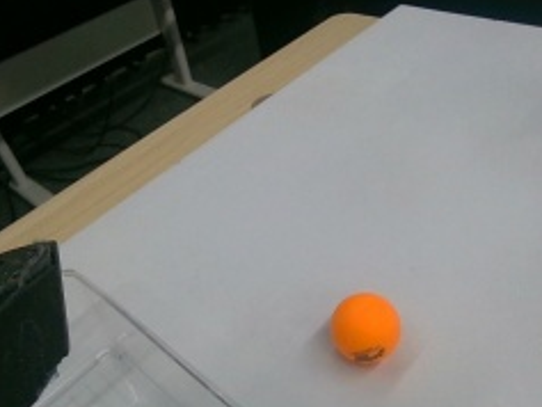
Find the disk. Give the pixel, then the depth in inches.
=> no disk in view
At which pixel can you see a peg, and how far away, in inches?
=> not in this picture
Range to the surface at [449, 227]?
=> 14.6 inches
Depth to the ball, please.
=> 10.8 inches
